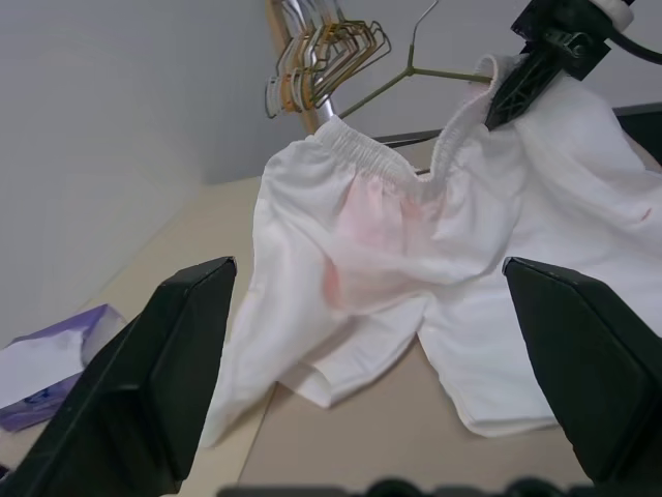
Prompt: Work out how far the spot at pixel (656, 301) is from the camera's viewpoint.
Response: ~279 mm

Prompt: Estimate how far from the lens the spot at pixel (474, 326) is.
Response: ~320 mm

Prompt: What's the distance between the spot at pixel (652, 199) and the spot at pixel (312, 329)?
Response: ~260 mm

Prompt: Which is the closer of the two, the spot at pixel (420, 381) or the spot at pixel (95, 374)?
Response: The spot at pixel (95, 374)

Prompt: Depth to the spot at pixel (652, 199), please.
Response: ~280 mm

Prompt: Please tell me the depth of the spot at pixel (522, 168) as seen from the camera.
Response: ~329 mm

